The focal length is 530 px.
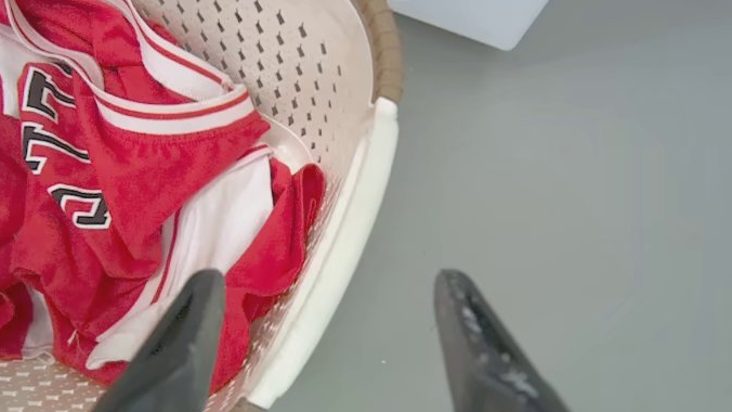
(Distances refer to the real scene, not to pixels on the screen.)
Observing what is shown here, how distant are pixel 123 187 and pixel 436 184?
204mm

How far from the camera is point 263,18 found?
11.20 inches

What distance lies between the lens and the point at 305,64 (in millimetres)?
286

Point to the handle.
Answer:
(354, 195)

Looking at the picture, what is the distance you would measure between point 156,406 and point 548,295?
1.070ft

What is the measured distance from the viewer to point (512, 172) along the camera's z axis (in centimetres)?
38.8

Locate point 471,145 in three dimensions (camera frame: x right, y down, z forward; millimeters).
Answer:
(73, -42, 390)

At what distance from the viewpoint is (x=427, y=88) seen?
1.312ft

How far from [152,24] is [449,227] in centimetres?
23.1

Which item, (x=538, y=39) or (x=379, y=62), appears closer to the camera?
(x=379, y=62)

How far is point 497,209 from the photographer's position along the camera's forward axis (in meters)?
0.378

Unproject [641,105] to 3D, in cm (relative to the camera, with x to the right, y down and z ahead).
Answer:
(20.1, -7.3, 41.7)

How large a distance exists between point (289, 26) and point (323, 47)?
0.87 inches

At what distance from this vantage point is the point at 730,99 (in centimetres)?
42.7

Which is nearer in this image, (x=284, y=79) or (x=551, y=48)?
(x=284, y=79)

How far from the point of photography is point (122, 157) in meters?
0.302

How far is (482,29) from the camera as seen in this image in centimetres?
38.2
